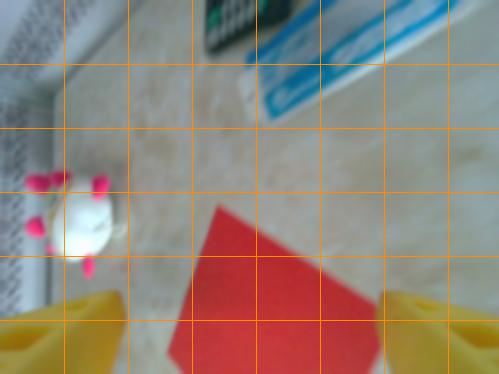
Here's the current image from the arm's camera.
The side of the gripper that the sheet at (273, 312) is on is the right.
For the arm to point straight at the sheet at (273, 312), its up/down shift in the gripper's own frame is 14.4cm down.
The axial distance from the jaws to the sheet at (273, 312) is 13.0cm.
